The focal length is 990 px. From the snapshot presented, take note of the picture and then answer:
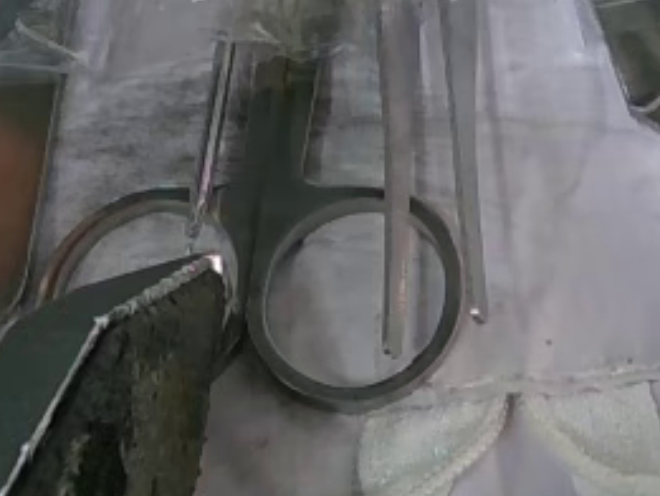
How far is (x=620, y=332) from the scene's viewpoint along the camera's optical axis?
0.342 ft

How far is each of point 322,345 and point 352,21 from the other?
0.147 feet

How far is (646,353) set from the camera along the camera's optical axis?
10.2cm

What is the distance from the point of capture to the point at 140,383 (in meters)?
0.080

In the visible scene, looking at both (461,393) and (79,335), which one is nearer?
(79,335)

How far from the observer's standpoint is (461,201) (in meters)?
0.115

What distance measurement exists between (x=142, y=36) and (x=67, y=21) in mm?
11

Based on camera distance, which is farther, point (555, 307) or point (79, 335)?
point (555, 307)

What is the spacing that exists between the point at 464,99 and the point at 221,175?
0.031 meters

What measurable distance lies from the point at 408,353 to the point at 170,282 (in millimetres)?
30

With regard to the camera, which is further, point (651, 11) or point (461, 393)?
point (651, 11)

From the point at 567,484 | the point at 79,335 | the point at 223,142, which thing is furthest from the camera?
the point at 223,142

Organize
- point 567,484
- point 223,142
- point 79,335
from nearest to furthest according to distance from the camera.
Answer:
point 79,335 < point 567,484 < point 223,142

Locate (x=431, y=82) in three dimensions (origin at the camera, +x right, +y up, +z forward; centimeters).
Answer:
(1.3, 2.1, 12.3)

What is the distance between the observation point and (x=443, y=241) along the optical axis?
0.370 ft

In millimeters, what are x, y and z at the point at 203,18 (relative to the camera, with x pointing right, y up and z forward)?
(-16, 30, 134)

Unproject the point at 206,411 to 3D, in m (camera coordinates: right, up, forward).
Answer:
(-0.012, -0.016, 0.099)

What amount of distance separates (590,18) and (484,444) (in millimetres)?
59

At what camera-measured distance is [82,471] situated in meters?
0.070

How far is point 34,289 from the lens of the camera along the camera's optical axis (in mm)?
117

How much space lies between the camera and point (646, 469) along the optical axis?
0.095 meters

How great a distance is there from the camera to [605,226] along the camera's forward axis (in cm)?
11.1

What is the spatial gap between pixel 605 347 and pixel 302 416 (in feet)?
0.107
